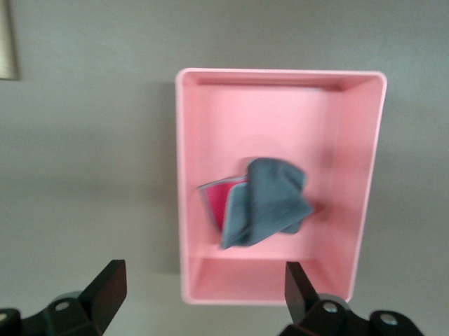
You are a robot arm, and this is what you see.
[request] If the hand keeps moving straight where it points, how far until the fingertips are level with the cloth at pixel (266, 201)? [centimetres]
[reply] About 24.9 centimetres.
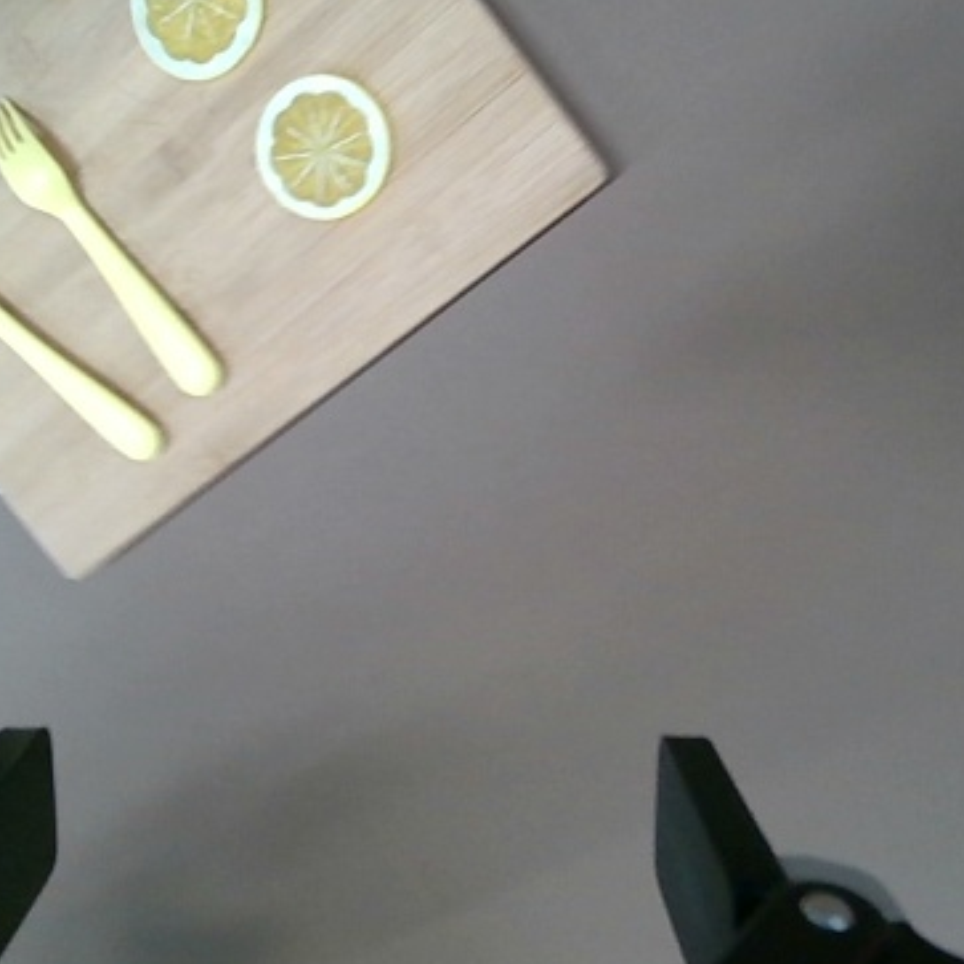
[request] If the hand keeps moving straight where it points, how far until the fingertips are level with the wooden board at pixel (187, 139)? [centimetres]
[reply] About 30.2 centimetres.
